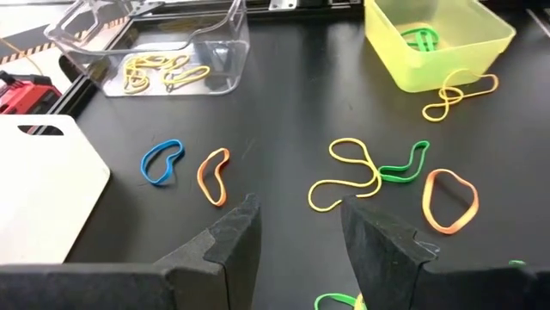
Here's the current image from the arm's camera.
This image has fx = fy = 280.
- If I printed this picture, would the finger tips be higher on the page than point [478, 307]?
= yes
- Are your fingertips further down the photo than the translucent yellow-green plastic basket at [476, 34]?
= yes
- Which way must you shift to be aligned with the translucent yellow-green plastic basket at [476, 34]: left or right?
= right
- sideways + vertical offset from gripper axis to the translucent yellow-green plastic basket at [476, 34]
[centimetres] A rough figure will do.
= right 26, up 8
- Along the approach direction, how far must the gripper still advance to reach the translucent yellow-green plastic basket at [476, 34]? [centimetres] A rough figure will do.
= 31
